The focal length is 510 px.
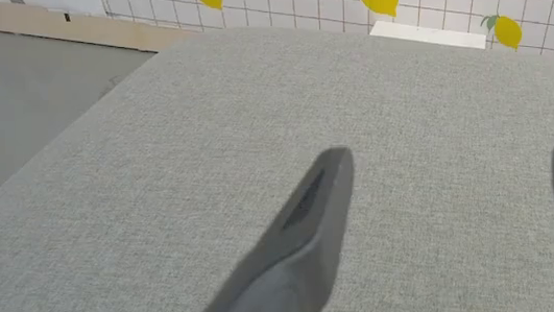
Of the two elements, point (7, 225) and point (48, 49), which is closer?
point (7, 225)

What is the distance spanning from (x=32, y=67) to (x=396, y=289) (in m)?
1.197

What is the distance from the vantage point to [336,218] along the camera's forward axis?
9.6 cm

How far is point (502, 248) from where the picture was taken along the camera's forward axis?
25.0 centimetres

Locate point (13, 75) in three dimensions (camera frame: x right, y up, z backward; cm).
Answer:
(-53.7, 17.4, -124.9)

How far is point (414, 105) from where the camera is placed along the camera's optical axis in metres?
0.361

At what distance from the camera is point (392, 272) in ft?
0.826

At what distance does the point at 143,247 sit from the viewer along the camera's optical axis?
0.297m

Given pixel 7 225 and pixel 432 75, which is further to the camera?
pixel 432 75

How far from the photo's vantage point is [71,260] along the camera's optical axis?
0.988 ft

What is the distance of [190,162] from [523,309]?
220mm

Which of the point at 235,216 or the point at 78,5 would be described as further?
the point at 78,5

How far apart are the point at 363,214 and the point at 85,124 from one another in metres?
0.232

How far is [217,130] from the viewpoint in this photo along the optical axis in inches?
14.61

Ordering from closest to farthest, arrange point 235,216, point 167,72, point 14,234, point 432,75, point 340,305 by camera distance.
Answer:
point 340,305
point 235,216
point 14,234
point 432,75
point 167,72

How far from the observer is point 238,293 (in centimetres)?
7.9

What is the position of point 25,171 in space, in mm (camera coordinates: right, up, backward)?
(-157, -9, -386)

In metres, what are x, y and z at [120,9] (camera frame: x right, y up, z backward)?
(-0.319, 0.314, -1.194)

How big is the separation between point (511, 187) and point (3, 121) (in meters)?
1.062

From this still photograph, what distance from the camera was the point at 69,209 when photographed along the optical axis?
1.103 ft

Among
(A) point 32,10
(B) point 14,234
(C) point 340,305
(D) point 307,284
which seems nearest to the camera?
(D) point 307,284

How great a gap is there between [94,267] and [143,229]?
30 millimetres

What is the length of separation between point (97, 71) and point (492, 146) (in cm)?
106.2
